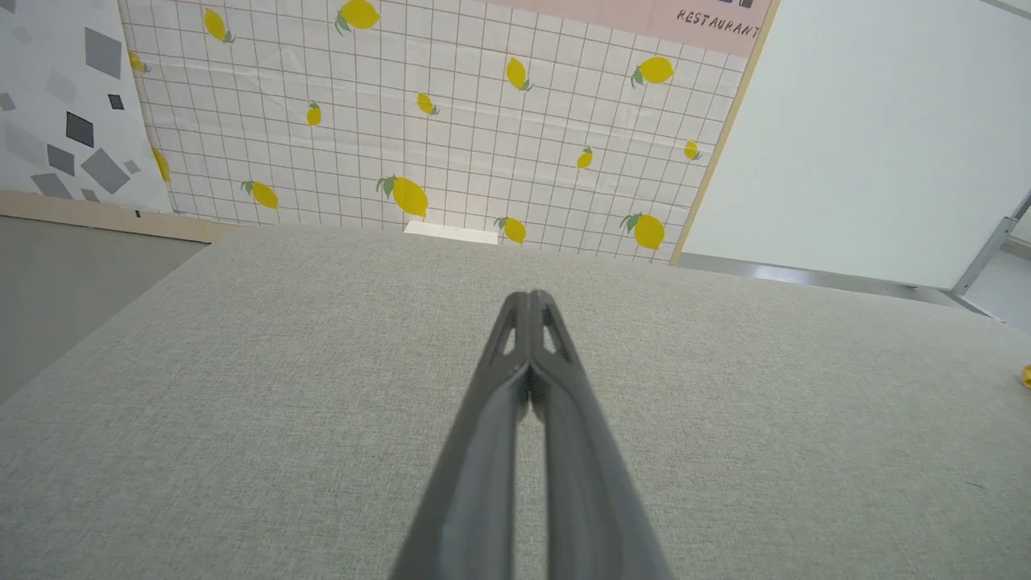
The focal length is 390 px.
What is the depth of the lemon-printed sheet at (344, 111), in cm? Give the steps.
Real size: about 125.3 cm
Endpoints: (140, 92), (714, 146)
Size in pixels = sqrt((714 - 140)^2 + (146 - 92)^2) = 577 px
Depth = focal length * real size / size in pixels = 390 * 125.3 / 577 = 84.7 cm
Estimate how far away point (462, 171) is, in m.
0.901
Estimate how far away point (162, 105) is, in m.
0.813
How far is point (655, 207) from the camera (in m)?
0.950
